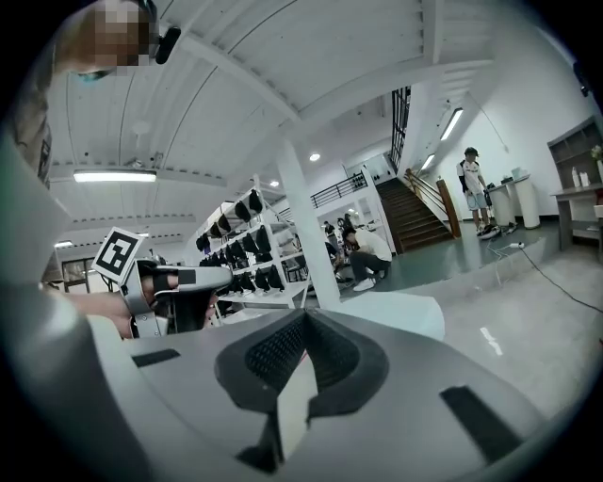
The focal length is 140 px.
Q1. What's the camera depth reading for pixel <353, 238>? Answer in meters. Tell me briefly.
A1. 1.97 metres from the camera.

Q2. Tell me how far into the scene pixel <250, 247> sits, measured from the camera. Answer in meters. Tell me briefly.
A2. About 1.52 metres.

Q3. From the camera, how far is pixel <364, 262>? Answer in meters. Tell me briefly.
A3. The depth is 1.71 metres.

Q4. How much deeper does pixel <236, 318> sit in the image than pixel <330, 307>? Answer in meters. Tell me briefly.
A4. Roughly 0.62 metres.

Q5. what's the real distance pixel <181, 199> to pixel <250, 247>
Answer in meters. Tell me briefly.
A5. It comes to 2.65 metres.

